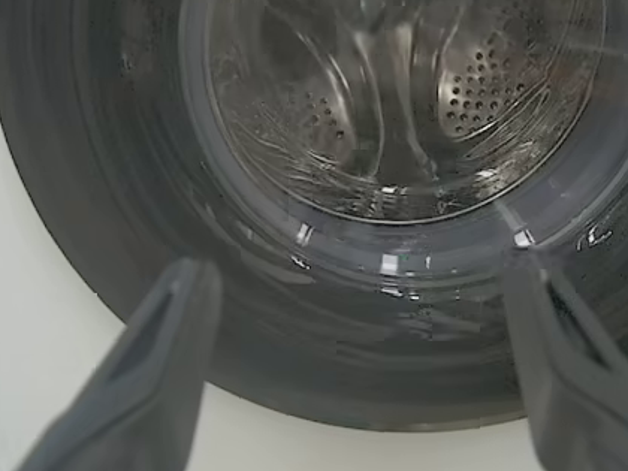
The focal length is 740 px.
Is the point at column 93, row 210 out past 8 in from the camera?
yep
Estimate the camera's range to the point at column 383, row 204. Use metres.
0.491 m
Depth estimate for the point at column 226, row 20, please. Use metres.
0.414 m
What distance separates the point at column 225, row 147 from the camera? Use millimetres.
446 mm
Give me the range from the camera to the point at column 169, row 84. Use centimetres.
41.4 cm
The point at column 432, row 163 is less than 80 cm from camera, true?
yep
